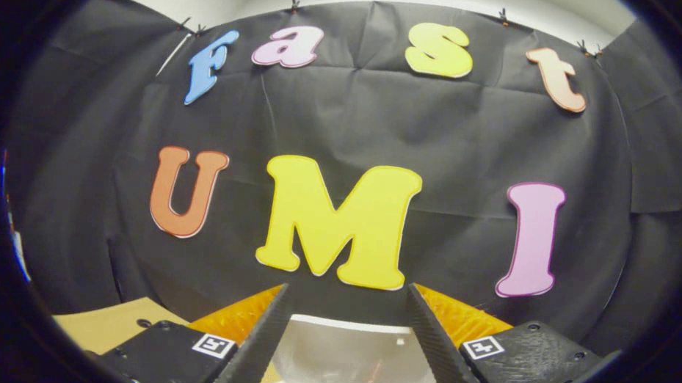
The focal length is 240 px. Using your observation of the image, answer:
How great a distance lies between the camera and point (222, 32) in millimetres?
654

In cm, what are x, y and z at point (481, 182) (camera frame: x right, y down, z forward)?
(30.4, -2.2, 44.3)

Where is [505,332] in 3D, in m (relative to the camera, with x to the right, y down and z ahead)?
(0.069, 0.069, 0.063)

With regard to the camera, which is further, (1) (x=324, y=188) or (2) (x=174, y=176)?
(2) (x=174, y=176)

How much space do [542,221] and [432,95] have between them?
16.94 inches

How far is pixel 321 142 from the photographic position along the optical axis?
523 millimetres

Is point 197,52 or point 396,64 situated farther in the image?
point 197,52

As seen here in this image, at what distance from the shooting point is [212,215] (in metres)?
0.542

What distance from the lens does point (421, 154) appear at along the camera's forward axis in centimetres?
48.3

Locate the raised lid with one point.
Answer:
(350,353)

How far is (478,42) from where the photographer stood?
1.557 ft

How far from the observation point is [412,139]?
19.43 inches

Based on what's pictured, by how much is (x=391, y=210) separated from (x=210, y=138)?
53.6 cm

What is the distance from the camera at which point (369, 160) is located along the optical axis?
49.9cm

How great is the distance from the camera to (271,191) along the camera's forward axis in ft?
1.734

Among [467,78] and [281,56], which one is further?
[281,56]

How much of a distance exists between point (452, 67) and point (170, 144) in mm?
886

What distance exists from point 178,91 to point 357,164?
752 mm
